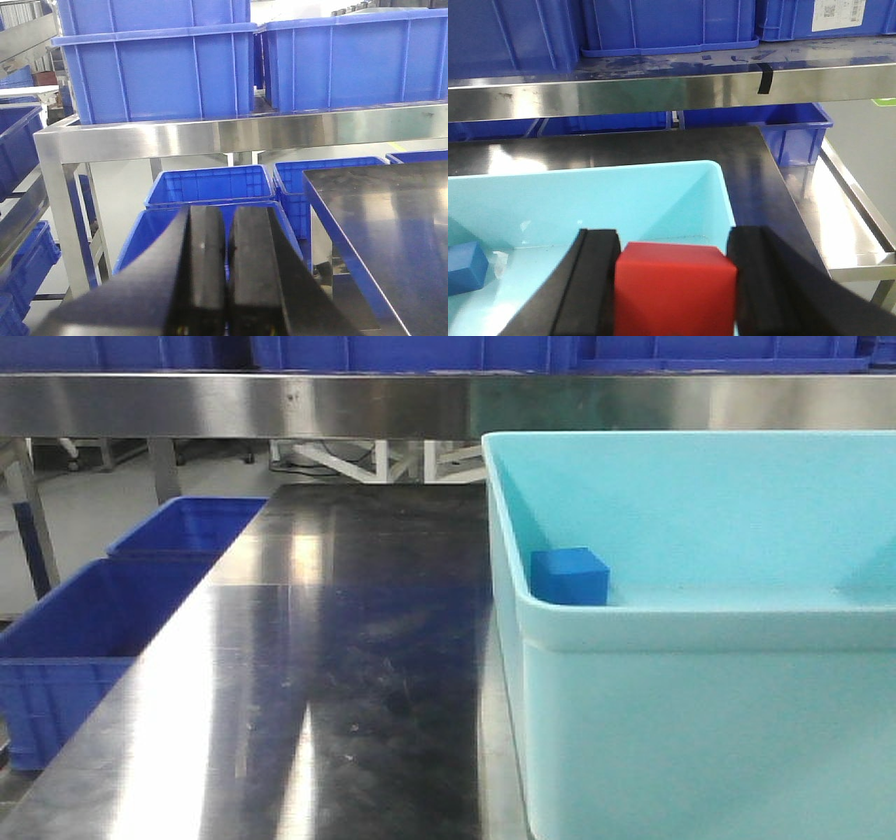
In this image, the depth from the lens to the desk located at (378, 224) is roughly 43.5 centimeters.
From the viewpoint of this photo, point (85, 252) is 67.0 centimeters away.
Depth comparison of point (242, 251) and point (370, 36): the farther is point (370, 36).
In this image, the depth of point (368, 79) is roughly 63.7 centimeters.
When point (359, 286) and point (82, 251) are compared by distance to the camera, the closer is point (359, 286).
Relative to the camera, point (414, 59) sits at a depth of 62.8 centimeters.
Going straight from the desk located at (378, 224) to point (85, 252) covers 52.3 centimeters.
